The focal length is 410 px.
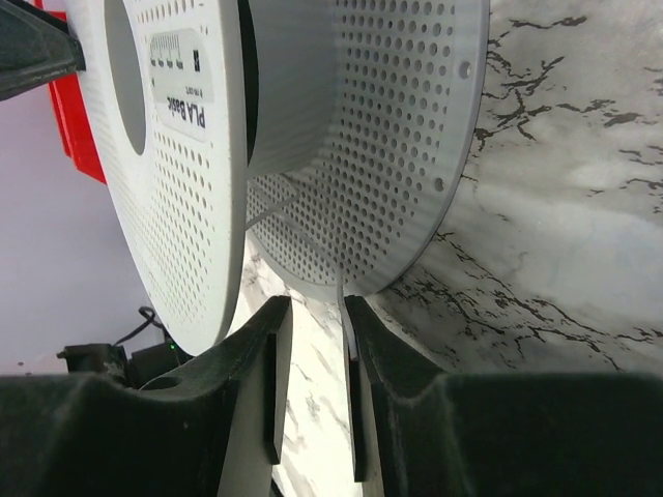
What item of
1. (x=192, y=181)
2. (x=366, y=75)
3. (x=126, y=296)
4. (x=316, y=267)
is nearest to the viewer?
(x=192, y=181)

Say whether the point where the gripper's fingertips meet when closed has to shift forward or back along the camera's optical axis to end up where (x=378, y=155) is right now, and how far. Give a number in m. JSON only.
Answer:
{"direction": "back", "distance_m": 0.018}

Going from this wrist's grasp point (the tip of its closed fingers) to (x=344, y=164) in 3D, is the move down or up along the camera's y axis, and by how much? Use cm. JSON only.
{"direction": "up", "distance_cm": 5.1}

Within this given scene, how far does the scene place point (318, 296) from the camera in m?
0.185

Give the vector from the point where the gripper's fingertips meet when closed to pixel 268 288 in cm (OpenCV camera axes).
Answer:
(-3.4, 0.4, 10.2)

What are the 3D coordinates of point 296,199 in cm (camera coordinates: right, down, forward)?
(-1.7, -2.3, 18.1)

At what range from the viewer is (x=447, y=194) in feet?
0.373

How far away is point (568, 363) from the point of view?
0.097 meters

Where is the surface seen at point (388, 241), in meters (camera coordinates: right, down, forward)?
(0.019, -0.003, 0.140)

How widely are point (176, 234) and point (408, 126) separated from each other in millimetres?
74

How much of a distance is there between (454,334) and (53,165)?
0.703 meters

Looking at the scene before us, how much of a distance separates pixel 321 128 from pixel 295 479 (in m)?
0.255

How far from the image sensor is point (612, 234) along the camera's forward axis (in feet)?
0.271

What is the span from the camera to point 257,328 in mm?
106

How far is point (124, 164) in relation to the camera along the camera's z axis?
0.166 metres

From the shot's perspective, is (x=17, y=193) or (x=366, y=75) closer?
(x=366, y=75)

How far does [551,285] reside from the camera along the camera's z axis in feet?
0.316

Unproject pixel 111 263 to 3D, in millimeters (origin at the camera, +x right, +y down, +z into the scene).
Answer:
(-407, 23, 738)

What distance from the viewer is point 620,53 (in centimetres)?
7.5

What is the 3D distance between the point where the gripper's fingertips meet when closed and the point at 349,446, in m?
0.099

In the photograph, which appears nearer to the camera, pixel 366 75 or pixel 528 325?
pixel 528 325

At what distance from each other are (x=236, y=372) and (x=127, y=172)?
12.1 centimetres

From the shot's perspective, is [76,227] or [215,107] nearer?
[215,107]

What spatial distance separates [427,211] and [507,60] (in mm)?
44

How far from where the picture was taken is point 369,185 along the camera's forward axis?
0.141 m

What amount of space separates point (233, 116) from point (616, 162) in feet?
0.241

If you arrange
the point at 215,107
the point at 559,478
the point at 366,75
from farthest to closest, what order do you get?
the point at 366,75, the point at 215,107, the point at 559,478
